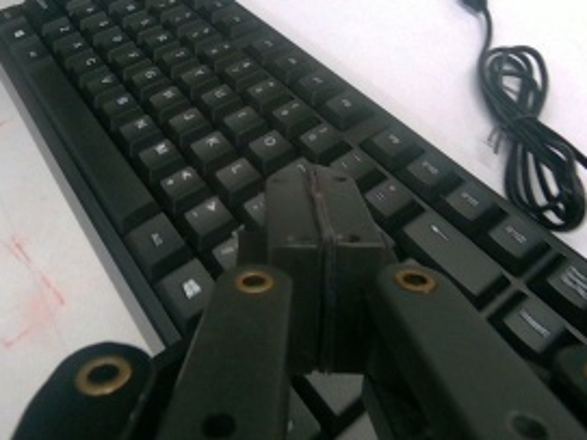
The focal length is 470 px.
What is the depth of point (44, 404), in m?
0.05
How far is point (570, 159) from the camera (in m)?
0.18
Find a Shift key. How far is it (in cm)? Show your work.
Pixel: (434, 243)
Endpoints: (410, 224), (492, 291)
Apparent size = √((492 − 410)² + (291 − 224)²) = 106 px
Real size ≈ 3.3 cm
Depth = focal length × real size ÷ apparent size = 470 × 3.3 ÷ 106 = 14.6 cm
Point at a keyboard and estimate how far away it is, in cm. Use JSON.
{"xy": [178, 100], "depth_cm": 21.1}
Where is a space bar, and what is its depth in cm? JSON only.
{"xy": [122, 193], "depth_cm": 18.0}
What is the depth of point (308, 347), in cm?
8.0
